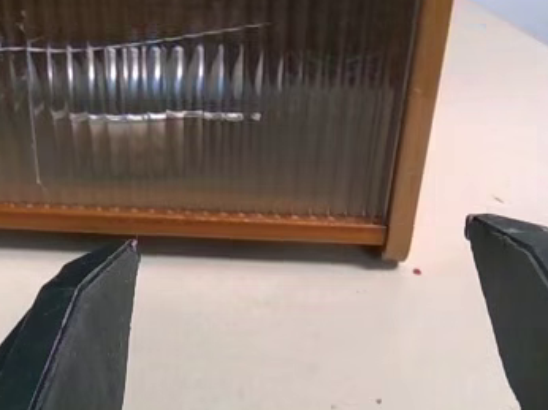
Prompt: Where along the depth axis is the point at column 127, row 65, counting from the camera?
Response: 8.5 inches

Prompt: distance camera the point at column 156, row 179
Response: 9.2 inches

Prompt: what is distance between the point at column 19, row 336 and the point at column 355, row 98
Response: 6.7 inches

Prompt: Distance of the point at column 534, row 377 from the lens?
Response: 3.3 inches

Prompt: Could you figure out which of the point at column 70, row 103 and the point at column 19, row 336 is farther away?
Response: the point at column 70, row 103

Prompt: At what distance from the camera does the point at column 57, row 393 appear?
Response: 2.7 inches

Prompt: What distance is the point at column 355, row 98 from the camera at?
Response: 8.8 inches

